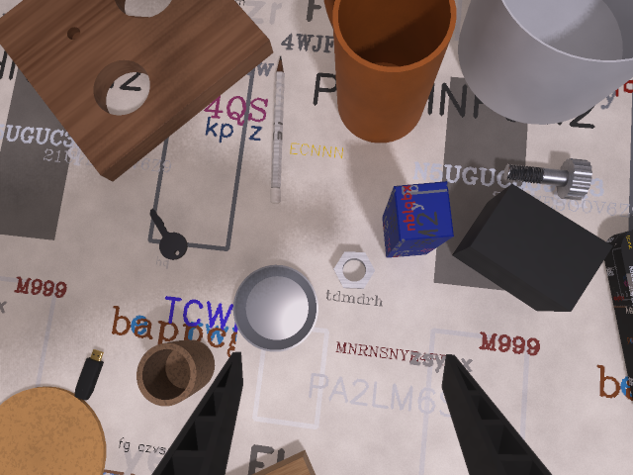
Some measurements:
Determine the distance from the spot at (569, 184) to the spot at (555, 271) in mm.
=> approx. 75 mm
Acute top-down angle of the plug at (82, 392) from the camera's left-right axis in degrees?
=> approx. 72°
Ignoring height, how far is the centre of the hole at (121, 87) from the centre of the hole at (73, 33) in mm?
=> approx. 63 mm
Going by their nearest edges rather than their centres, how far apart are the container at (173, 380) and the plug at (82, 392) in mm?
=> approx. 46 mm
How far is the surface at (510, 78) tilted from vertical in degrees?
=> approx. 1°
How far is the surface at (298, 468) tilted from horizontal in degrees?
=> approx. 0°
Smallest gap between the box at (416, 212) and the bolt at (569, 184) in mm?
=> approx. 62 mm
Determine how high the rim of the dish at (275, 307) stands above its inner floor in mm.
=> approx. 7 mm
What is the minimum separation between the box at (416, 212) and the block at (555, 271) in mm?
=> approx. 19 mm
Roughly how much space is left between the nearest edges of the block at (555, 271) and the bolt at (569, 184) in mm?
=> approx. 16 mm
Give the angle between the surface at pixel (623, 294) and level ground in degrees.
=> approx. 90°
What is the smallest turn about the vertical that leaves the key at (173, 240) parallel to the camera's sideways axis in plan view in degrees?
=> approx. 41°
